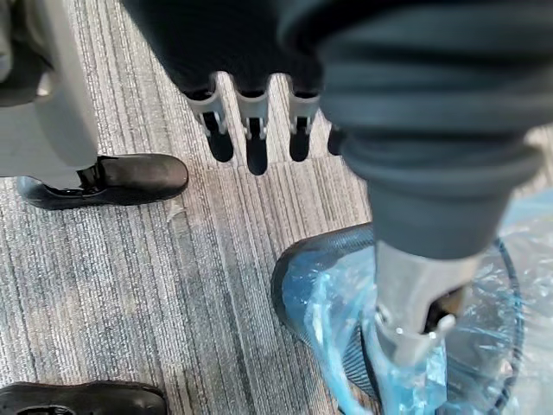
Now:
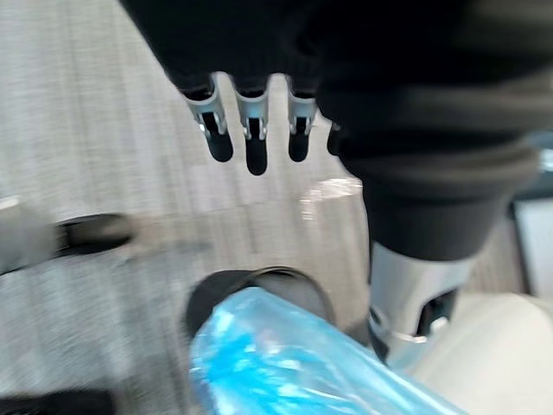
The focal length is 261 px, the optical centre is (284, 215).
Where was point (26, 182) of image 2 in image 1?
hidden
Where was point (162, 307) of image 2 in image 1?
[222, 280]
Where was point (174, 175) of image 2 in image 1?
hidden
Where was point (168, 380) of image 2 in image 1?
[231, 379]
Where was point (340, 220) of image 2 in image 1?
hidden
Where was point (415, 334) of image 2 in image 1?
on the gripper
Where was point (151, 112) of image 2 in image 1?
hidden
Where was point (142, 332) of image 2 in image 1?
[198, 311]
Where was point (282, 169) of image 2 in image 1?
hidden
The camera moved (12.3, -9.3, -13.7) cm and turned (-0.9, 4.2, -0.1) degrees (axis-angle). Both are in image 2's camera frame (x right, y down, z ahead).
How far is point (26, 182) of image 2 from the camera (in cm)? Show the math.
Same point in image 1: hidden, so can't triangulate
Depth ≈ 44.1 cm
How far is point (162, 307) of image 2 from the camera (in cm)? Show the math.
Same point in image 1: (222, 280)
Lens distortion: small
Without the rotation = (222, 280) rotated by (0.9, -4.2, 0.1) degrees = (202, 277)
Shift in x = 202 − 162 = 40 px
Pixels from centre = 202 − 284 = -82 px
Depth = (focal length × move right − pixels from centre × move ahead) / shift = (261 × 12.3 − (-82) × (-13.7)) / 40 = (3210.3 − 1123.4) / 40 = 2086.9 / 40 = 52.2 cm
